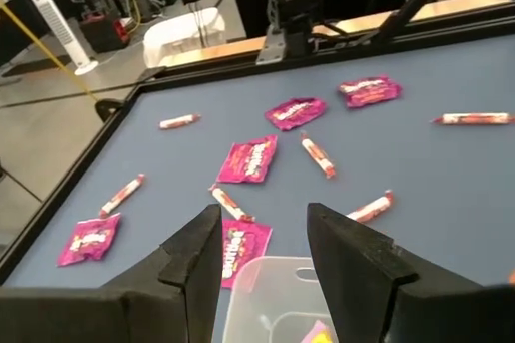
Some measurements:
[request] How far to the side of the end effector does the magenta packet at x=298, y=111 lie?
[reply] 0.091 m to the right, more or less.
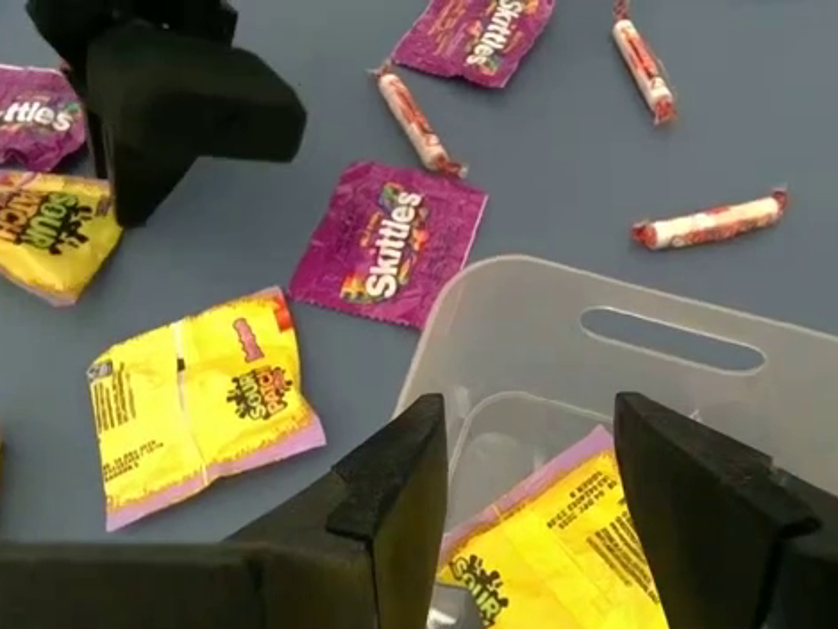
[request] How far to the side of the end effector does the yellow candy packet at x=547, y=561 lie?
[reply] 0.012 m to the right, more or less.
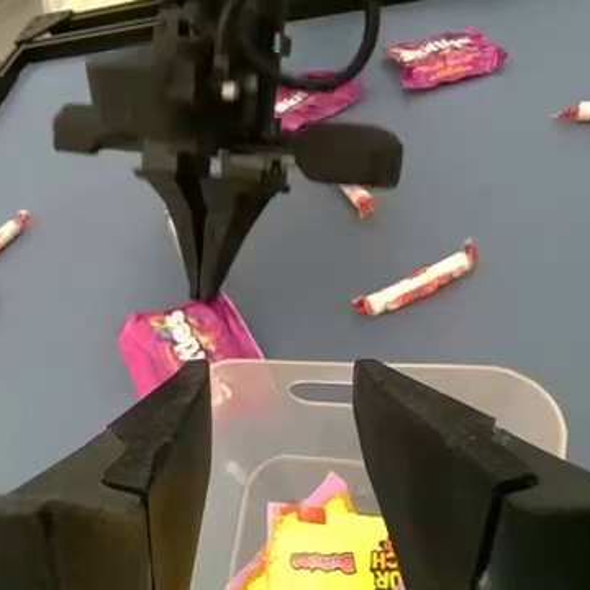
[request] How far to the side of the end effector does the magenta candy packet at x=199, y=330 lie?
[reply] 0.031 m to the left, more or less.
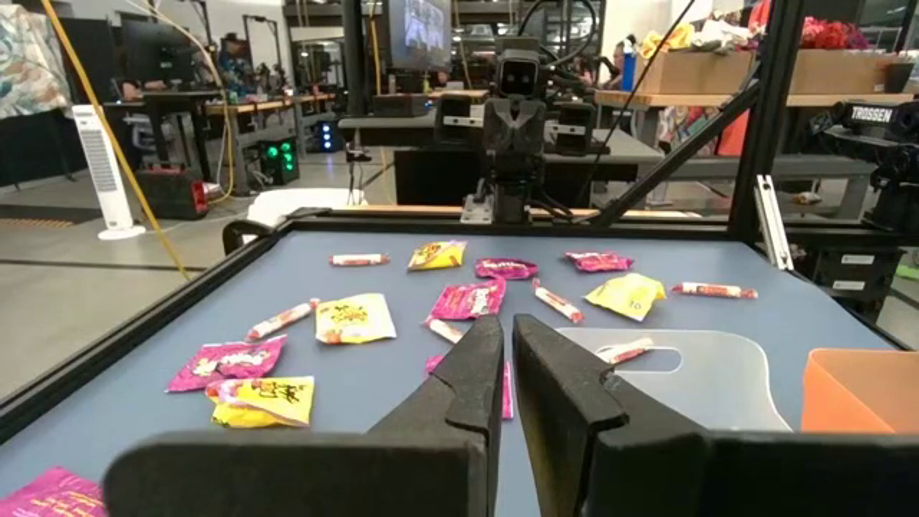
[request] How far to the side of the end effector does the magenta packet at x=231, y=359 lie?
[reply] 0.213 m to the left, more or less.
